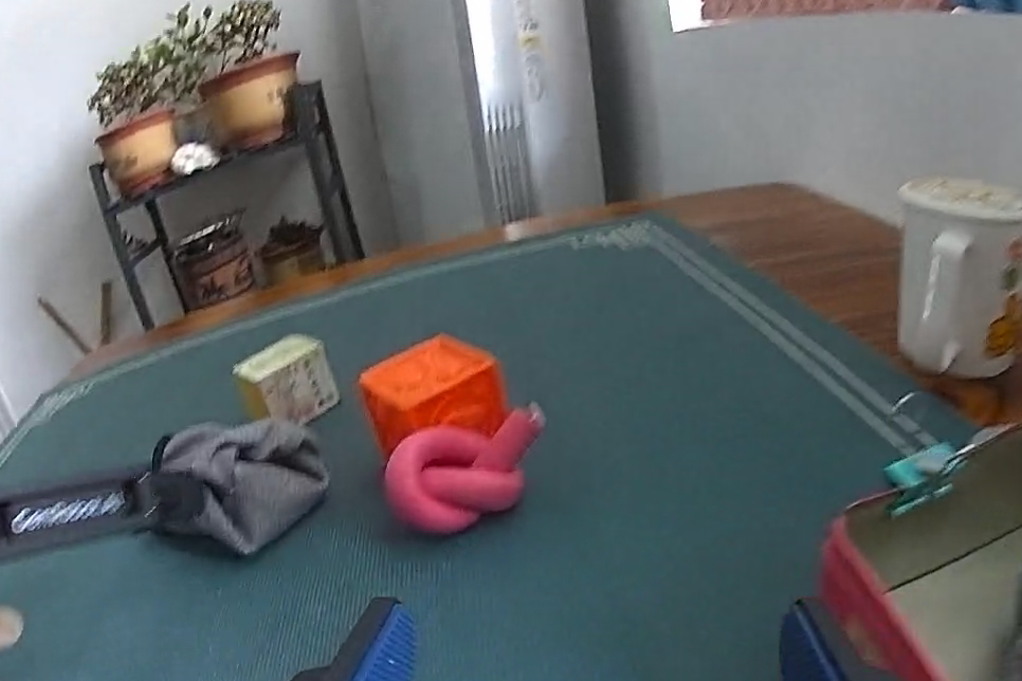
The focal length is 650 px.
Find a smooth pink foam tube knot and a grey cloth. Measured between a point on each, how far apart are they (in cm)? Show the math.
Smooth pink foam tube knot: pixel (448, 477), depth ≈ 27.5 cm
Grey cloth: pixel (266, 473), depth ≈ 28.4 cm
Offset in the image plane ≈ 9.5 cm
Depth offset = 28.4 - 27.5 = 0.9 cm
Distance = √(offset in the image plane² + depth offset²) = √(9.5² + 0.9²) = 9.5 cm
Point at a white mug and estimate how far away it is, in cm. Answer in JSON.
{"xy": [965, 229], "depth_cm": 29.4}
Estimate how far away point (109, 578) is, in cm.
28.3
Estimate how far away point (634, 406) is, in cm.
35.6
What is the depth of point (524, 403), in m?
0.38
